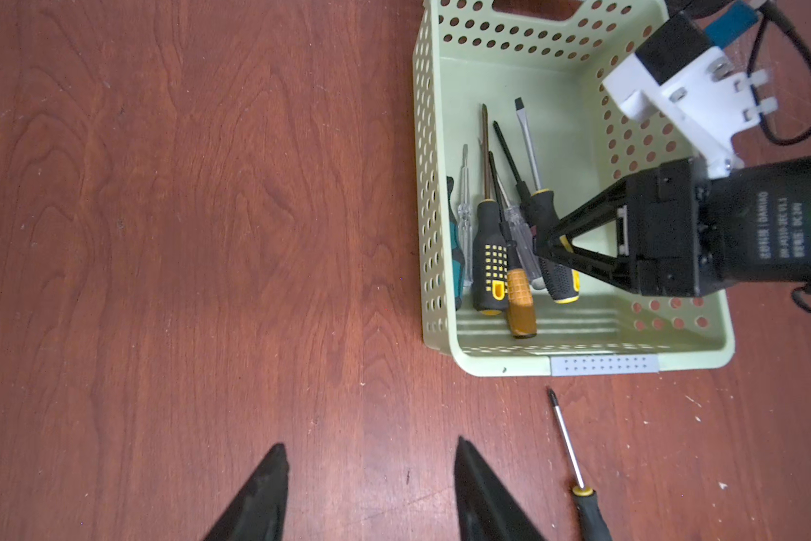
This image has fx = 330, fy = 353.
[request] How much reach is still needed along the approach axis to get level with the pale green perforated plastic bin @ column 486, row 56? (Unit: millimeters)
[reply] approximately 320 mm
[request] What is the distance that the fingertips are from the black-and-yellow rubber-handled screwdriver @ column 593, row 529? (Unit: millimeters)
[reply] approximately 271 mm
[request] The pale green perforated plastic bin: left or right of the hand?
[reply] right
[request] My hand camera: how far up or down to the pale green perforated plastic bin from my aim? (Unit: millimeters)
[reply] up by 114 mm
